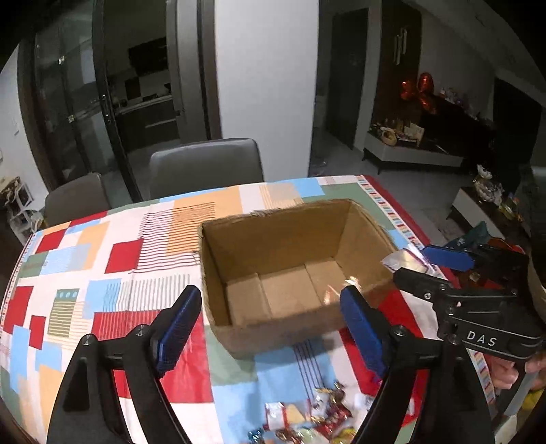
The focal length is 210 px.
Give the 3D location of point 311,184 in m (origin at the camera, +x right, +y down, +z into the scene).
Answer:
(0.120, -0.142, 0.607)

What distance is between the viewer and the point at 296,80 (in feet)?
3.345

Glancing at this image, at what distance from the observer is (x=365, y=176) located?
2.166 ft

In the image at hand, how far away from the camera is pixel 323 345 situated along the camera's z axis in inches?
11.46

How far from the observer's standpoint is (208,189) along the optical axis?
0.633 metres

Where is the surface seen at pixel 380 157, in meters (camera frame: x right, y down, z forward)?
(1.227, -0.836, 2.007)

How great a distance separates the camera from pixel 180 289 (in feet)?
1.183

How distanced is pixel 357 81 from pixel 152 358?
3028 millimetres

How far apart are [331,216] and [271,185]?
12.48 inches

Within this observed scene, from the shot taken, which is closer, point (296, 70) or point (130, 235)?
point (130, 235)

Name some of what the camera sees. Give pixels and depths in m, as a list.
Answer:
- brown box [283,239]: 0.323 m
- bright tablecloth [102,273]: 0.371 m

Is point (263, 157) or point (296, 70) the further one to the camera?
point (263, 157)

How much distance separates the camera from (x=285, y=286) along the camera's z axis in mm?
363

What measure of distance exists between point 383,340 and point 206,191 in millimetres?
580

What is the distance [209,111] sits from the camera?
3.467ft

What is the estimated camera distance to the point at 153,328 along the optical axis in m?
0.079

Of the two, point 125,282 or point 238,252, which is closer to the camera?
point 238,252

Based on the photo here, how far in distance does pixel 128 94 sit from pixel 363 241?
3957 millimetres
